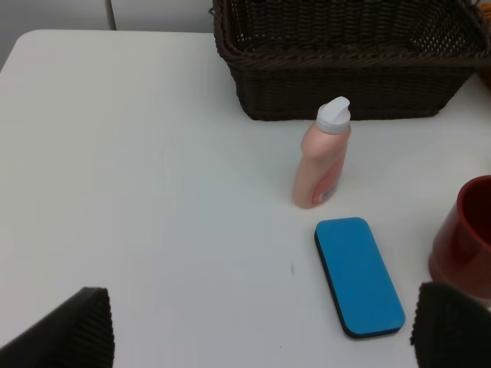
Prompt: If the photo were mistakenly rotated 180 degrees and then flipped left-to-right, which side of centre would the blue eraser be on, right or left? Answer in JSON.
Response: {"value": "right"}

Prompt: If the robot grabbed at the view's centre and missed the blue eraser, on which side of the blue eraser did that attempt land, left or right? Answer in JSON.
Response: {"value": "left"}

